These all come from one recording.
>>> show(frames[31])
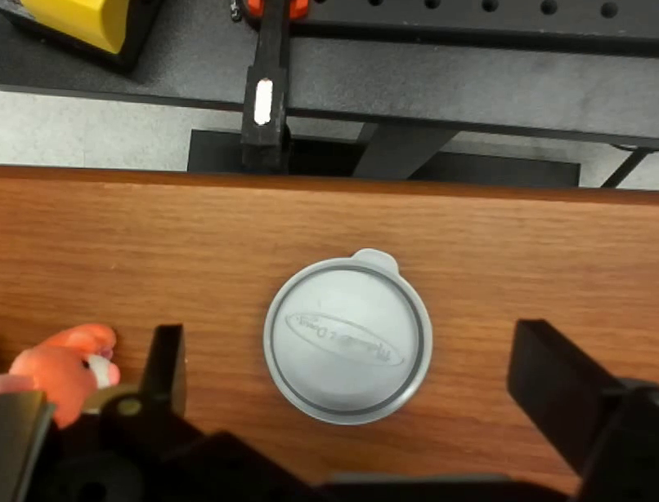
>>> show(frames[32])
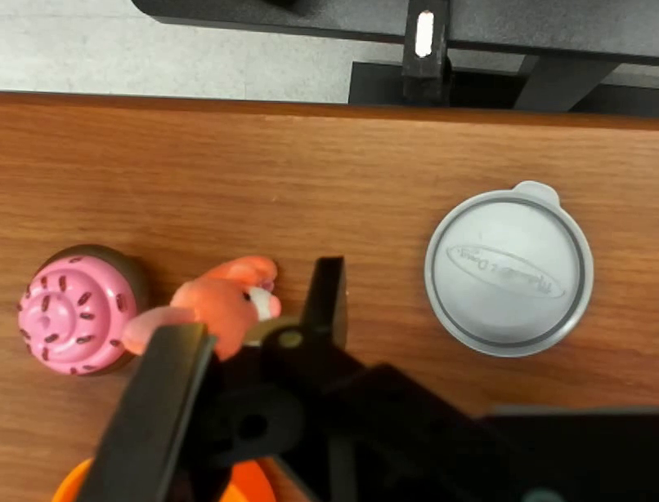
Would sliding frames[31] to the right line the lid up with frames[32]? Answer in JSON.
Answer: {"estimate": "yes"}
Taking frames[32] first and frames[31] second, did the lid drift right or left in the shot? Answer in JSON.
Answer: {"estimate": "left"}
